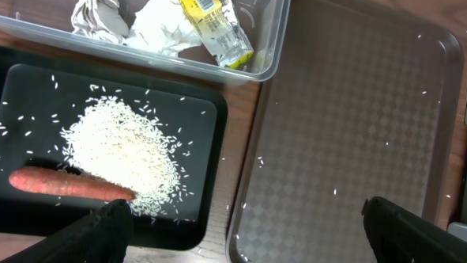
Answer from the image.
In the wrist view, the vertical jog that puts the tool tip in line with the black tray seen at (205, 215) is eighteen centimetres down.
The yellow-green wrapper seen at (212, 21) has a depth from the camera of thirty-two centimetres.
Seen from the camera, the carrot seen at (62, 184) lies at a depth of twenty-nine centimetres.
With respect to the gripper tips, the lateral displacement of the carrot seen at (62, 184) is twenty-one centimetres left.
